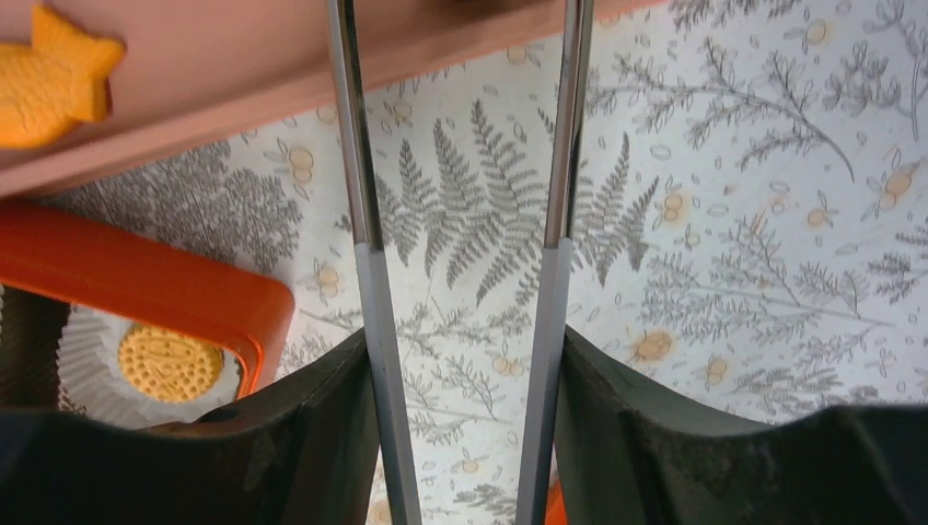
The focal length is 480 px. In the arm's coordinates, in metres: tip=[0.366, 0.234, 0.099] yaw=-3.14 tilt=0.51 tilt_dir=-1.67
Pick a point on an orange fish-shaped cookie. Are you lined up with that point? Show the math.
Orange fish-shaped cookie: at (56, 71)
Going straight down, the gripper lands at: (457, 236)
Error right in the image ≈ -0.145 m
Error up in the image ≈ 0.077 m
Image right, in the arm's axes = (cos(yaw), sin(yaw)) = (cos(-3.14), sin(-3.14)) = (-1.000, -0.002)
Image up, in the arm's axes = (-sin(yaw), cos(yaw)) = (0.002, -1.000)
Move = error right × image right + error up × image up = -0.145 × (-1.000, -0.002) + 0.077 × (0.002, -1.000) = (0.145, -0.077) m
Target = tip + move = (0.366, 0.234) + (0.145, -0.077) = (0.511, 0.157) m
Distance to move = √(0.145² + (-0.077)²) = 0.164 m
Lined up (within 0.02 m)? 0.164 ≥ 0.02, so no
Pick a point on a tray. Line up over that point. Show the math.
Tray: at (223, 68)
Going straight down, the gripper lands at: (457, 236)
Error right in the image ≈ -0.092 m
Error up in the image ≈ 0.078 m
Image right, in the arm's axes = (cos(yaw), sin(yaw)) = (cos(-3.14), sin(-3.14)) = (-1.000, -0.002)
Image up, in the arm's axes = (-sin(yaw), cos(yaw)) = (0.002, -1.000)
Move = error right × image right + error up × image up = -0.092 × (-1.000, -0.002) + 0.078 × (0.002, -1.000) = (0.092, -0.078) m
Target = tip + move = (0.366, 0.234) + (0.092, -0.078) = (0.458, 0.156) m
Distance to move = √(0.092² + (-0.078)²) = 0.121 m
Lined up before the move (within 0.02 m)? 0.121 ≥ 0.02, so no
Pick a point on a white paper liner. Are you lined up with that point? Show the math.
White paper liner: at (97, 387)
Going straight down, the gripper lands at: (457, 236)
Error right in the image ≈ -0.184 m
Error up in the image ≈ -0.071 m
Image right, in the arm's axes = (cos(yaw), sin(yaw)) = (cos(-3.14), sin(-3.14)) = (-1.000, -0.002)
Image up, in the arm's axes = (-sin(yaw), cos(yaw)) = (0.002, -1.000)
Move = error right × image right + error up × image up = -0.184 × (-1.000, -0.002) + (-0.071) × (0.002, -1.000) = (0.184, 0.071) m
Target = tip + move = (0.366, 0.234) + (0.184, 0.071) = (0.550, 0.305) m
Distance to move = √(0.184² + 0.071²) = 0.197 m
Lined up (within 0.02 m)? 0.197 ≥ 0.02, so no
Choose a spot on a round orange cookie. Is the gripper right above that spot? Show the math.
Round orange cookie: at (169, 363)
Going straight down, the gripper lands at: (457, 236)
Error right in the image ≈ -0.146 m
Error up in the image ≈ -0.058 m
Image right, in the arm's axes = (cos(yaw), sin(yaw)) = (cos(-3.14), sin(-3.14)) = (-1.000, -0.002)
Image up, in the arm's axes = (-sin(yaw), cos(yaw)) = (0.002, -1.000)
Move = error right × image right + error up × image up = -0.146 × (-1.000, -0.002) + (-0.058) × (0.002, -1.000) = (0.146, 0.058) m
Target = tip + move = (0.366, 0.234) + (0.146, 0.058) = (0.512, 0.292) m
Distance to move = √(0.146² + 0.058²) = 0.157 m
Lined up (within 0.02 m)? 0.157 ≥ 0.02, so no
